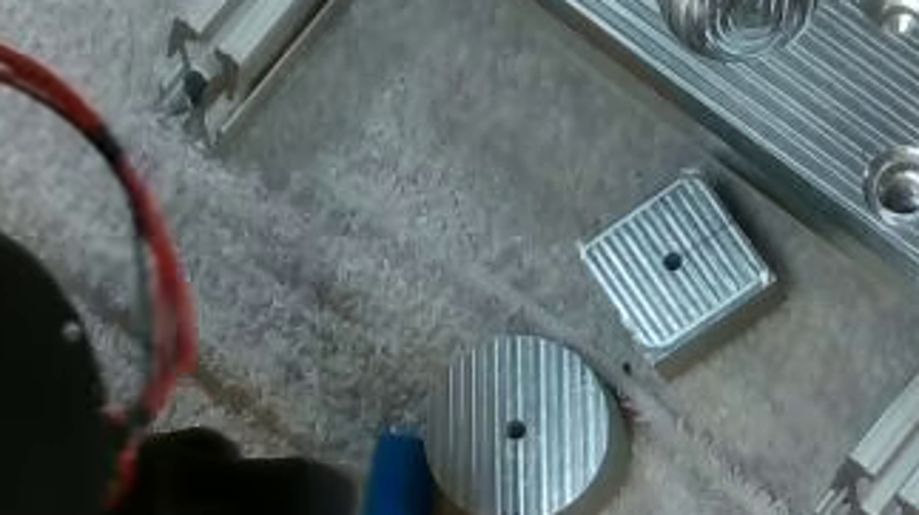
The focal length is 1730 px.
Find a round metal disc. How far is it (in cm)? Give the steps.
Pixel: (522, 436)
Edges: (428, 433), (624, 433)
Apparent size = 624 - 428 = 196 px
Actual size ≈ 5.1 cm
Distance = focal length × actual size / apparent size = 1730 × 5.1 / 196 = 45.0 cm
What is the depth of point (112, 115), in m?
0.504
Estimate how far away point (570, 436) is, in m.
0.442
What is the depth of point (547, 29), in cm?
44.8
